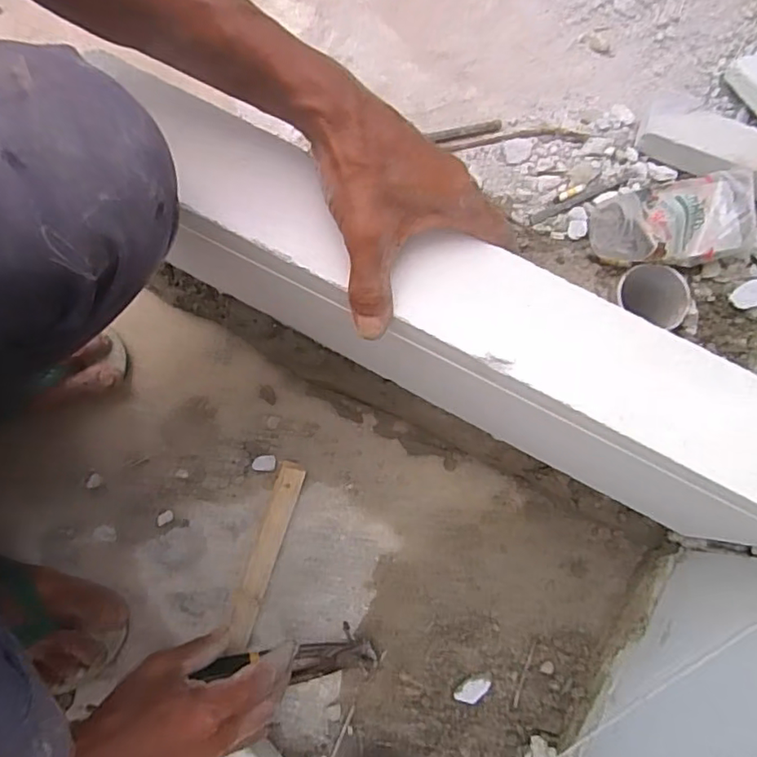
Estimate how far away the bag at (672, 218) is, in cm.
61.8
